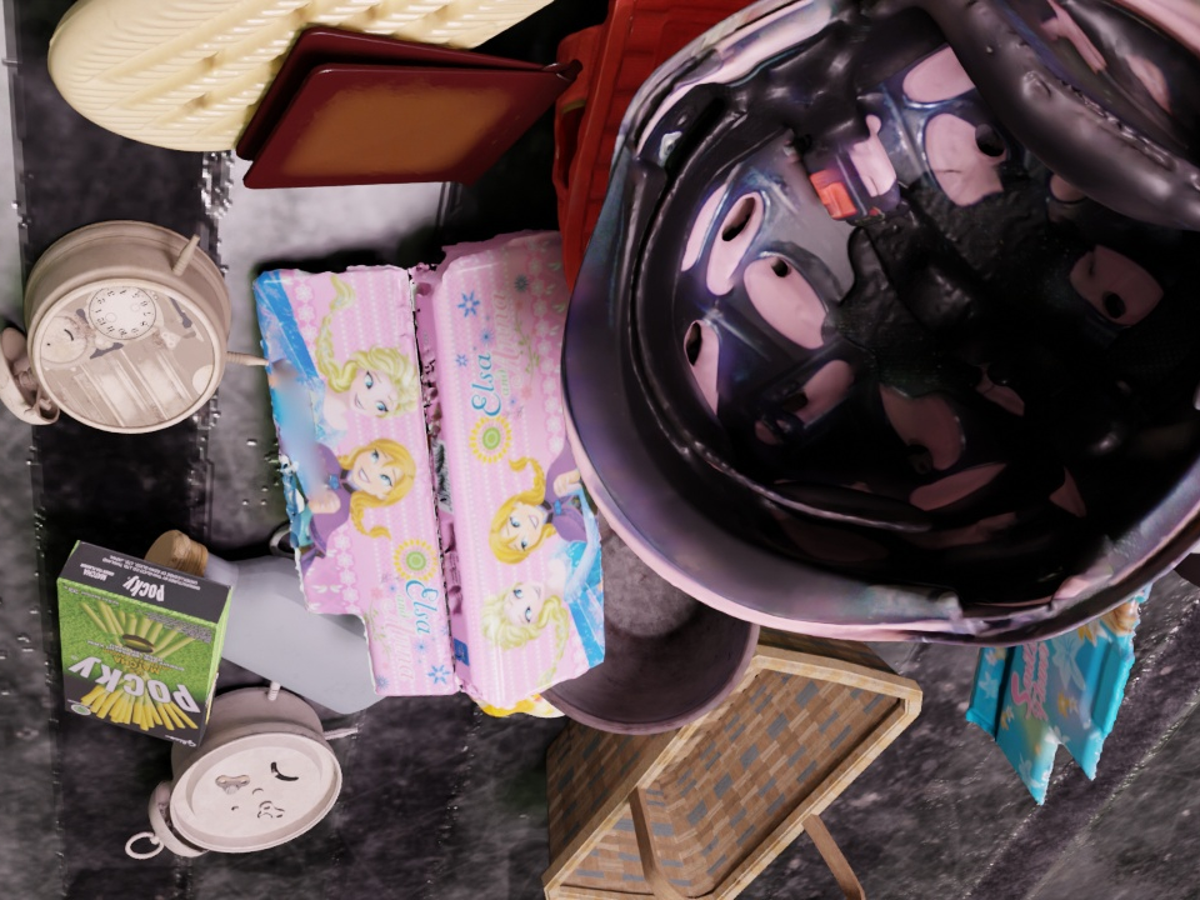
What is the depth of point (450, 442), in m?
0.524
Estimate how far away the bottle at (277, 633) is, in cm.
64.7
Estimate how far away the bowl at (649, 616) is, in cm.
64.9
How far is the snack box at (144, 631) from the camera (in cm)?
62.0
